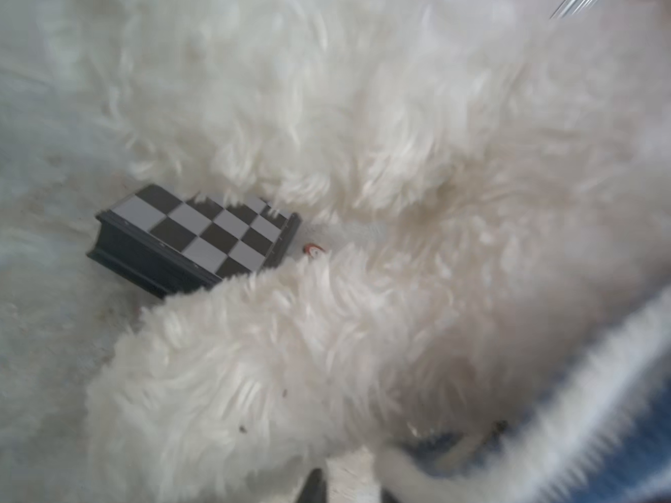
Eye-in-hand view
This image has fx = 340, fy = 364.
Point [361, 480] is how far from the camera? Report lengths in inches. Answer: Looks like 10.3in.
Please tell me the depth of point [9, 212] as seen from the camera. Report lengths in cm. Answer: Estimated at 26.1cm.
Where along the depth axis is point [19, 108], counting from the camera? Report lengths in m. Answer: The camera is 0.338m from point [19, 108].
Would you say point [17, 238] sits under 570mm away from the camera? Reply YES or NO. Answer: YES
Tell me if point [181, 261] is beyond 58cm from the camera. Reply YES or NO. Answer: NO
